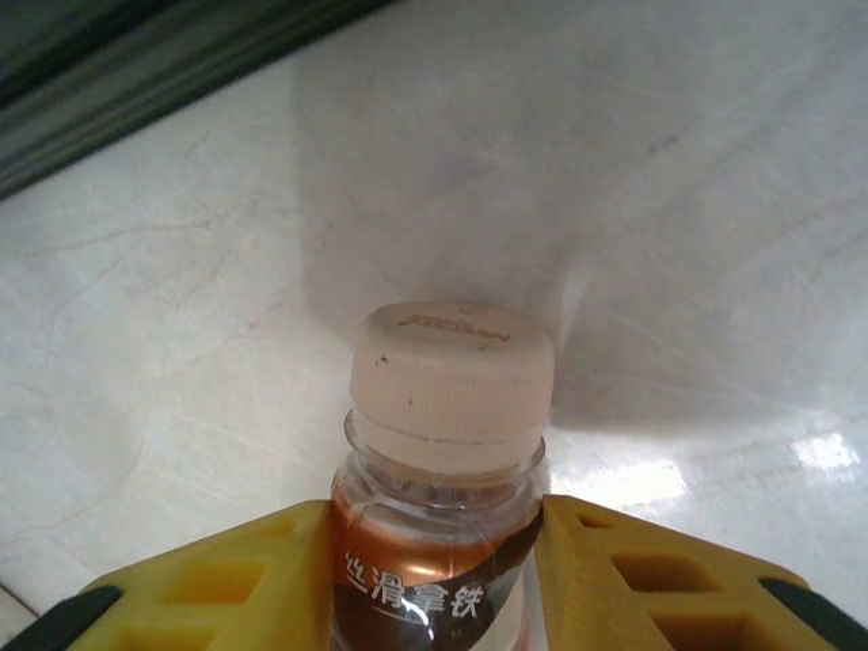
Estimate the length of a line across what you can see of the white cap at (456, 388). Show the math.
Real size: about 3.0 cm
Opposite edges: (351, 381), (550, 396)
Size in pixels = sqrt((550 - 351)^2 + (396 - 381)^2) = 200 px
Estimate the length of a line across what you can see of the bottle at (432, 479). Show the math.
Real size: about 3.2 cm
Opposite edges: (336, 472), (537, 488)
Size in pixels = sqrt((537 - 336)^2 + (488 - 472)^2) = 202 px
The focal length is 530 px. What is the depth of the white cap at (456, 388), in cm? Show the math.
Distance = focal length * real size / size in pixels = 530 * 3.0 / 200 = 8.0 cm
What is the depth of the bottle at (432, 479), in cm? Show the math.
Distance = focal length * real size / size in pixels = 530 * 3.2 / 202 = 8.4 cm
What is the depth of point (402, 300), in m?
0.105
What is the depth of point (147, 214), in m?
0.114
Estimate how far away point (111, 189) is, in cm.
11.4
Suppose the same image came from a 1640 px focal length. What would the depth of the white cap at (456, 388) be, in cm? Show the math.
Distance = focal length * real size / size in pixels = 1640 * 3.0 / 200 = 24.6 cm
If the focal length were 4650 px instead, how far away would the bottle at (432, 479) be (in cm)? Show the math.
Distance = focal length * real size / size in pixels = 4650 * 3.2 / 202 = 73.7 cm
